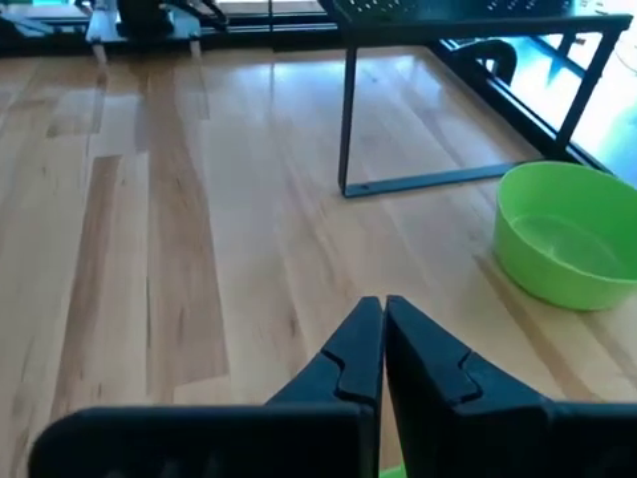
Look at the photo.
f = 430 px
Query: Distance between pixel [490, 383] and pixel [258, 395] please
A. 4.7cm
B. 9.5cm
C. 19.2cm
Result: C
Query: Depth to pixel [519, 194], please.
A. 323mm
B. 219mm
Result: A
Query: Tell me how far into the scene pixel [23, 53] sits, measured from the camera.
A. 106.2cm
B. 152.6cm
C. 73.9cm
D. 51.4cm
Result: D
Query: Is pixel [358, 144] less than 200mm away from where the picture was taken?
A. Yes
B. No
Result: B
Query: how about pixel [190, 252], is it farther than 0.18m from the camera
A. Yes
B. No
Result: A
